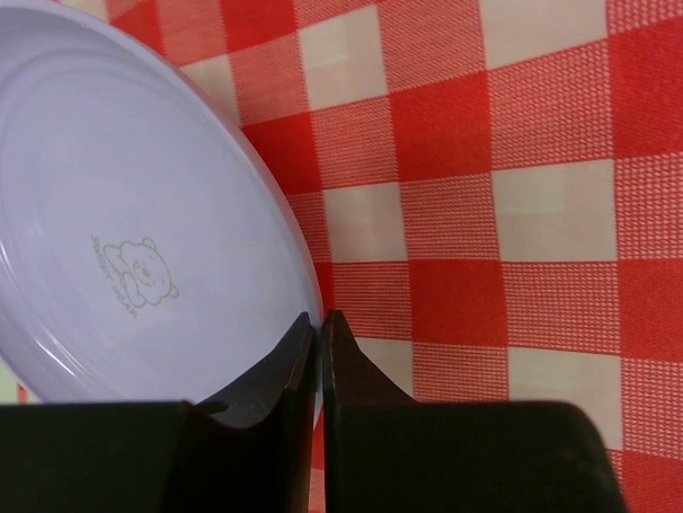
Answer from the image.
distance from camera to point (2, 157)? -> Approximately 0.185 m
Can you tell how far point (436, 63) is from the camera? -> Approximately 0.135 m
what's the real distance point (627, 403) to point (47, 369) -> Approximately 0.249 m
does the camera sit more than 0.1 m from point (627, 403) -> Yes
